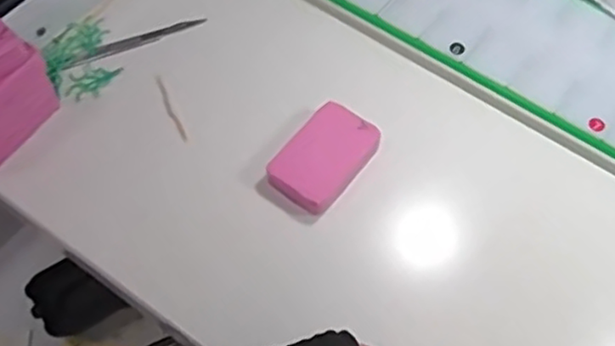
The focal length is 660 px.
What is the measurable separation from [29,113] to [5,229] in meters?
0.12

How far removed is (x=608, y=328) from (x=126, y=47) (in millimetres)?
581

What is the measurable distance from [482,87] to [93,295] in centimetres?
33.6

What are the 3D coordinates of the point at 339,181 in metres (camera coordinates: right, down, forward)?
(0.022, 0.005, 0.431)

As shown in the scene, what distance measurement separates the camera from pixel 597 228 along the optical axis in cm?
72.5

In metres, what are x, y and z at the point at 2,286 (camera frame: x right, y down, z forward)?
(-0.227, 0.085, 0.518)

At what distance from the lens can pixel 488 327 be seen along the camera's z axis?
0.76 meters

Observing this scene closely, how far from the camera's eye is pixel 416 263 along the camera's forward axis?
79.1 cm

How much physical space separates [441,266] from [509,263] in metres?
0.08

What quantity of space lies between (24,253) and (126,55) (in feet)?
0.57

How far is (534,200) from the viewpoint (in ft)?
2.44

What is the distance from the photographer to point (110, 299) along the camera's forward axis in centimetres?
52.6

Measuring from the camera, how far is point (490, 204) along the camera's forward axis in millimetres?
759

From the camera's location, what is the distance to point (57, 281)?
51.1 centimetres

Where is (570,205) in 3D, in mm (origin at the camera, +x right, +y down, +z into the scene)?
(304, 37, 732)

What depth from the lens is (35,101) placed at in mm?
449

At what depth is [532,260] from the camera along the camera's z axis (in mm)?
747
